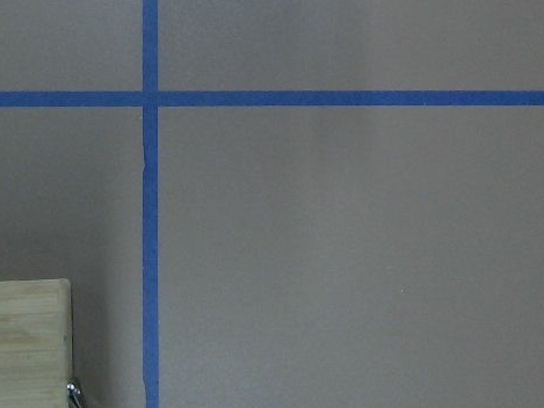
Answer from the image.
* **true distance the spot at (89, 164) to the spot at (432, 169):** 229 millimetres
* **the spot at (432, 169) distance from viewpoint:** 371 millimetres
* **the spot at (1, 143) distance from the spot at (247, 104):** 161 millimetres
